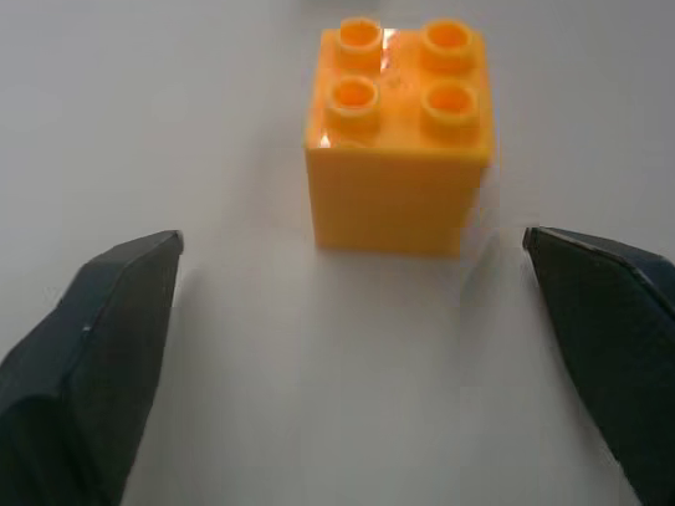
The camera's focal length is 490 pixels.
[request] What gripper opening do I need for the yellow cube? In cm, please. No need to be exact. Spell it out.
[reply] Three centimetres.
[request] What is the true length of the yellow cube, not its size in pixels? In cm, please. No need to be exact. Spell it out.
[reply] Five centimetres.
